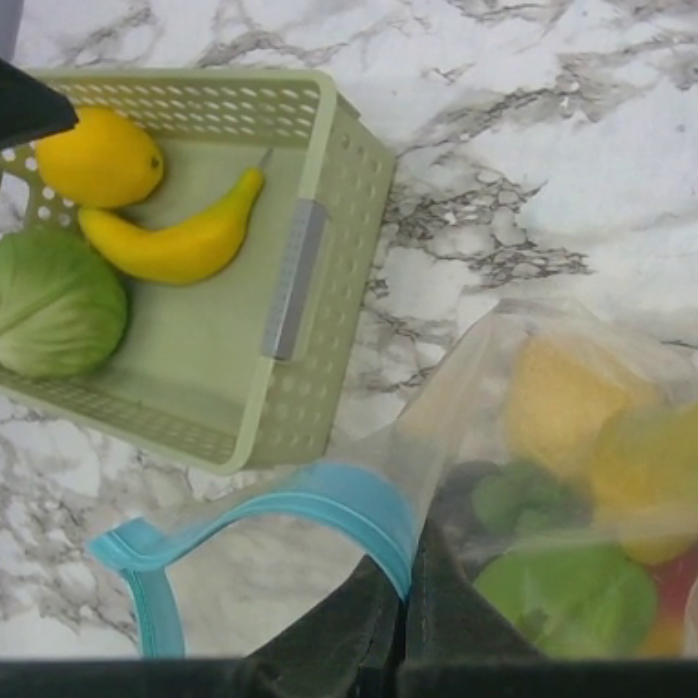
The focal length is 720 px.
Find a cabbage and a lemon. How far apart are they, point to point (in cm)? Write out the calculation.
Cabbage: at (44, 302), depth ≈ 45.0 cm
Lemon: at (105, 163), depth ≈ 46.8 cm
Difference across the image ≈ 9.9 cm
Depth difference = 46.8 - 45.0 = 1.8 cm
Distance = sqrt(difference across the image^2 + depth difference^2) = sqrt(9.9^2 + 1.8^2) = 10.1 cm
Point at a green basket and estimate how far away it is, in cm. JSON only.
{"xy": [223, 379], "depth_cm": 47.6}
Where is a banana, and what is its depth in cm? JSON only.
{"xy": [178, 254], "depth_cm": 45.7}
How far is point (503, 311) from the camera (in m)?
0.381
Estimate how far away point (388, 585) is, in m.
0.106
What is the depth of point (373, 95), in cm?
44.1
